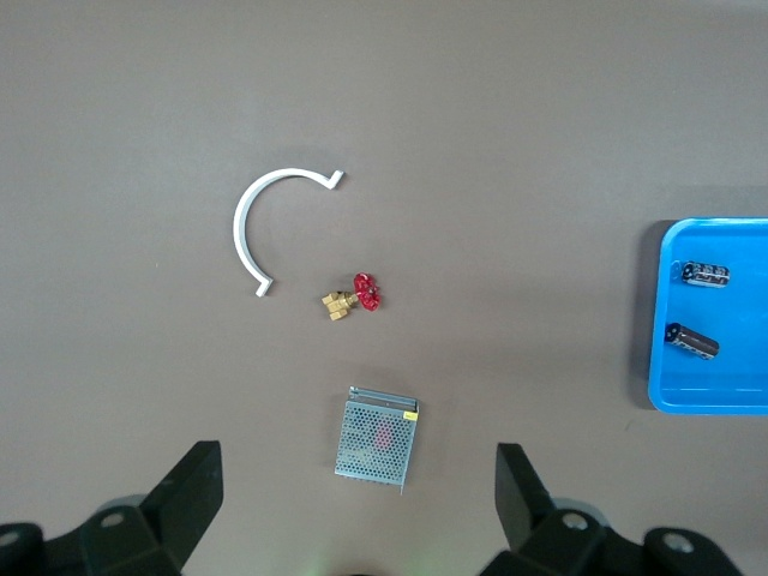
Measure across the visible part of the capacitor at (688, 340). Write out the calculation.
Actual size ≈ 6.9 cm
Edges: (666, 330), (717, 353)
Size in pixels = √((717 - 666)² + (353 - 330)²) = 56 px
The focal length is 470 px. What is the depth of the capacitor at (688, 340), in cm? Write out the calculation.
Distance = focal length · actual size / size in pixels = 470 · 6.9 / 56 = 57.9 cm
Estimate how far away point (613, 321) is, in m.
0.640
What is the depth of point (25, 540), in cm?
9.7
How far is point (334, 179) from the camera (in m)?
0.602
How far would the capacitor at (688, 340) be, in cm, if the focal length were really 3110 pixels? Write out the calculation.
Distance = focal length · actual size / size in pixels = 3110 · 6.9 / 56 = 383.2 cm
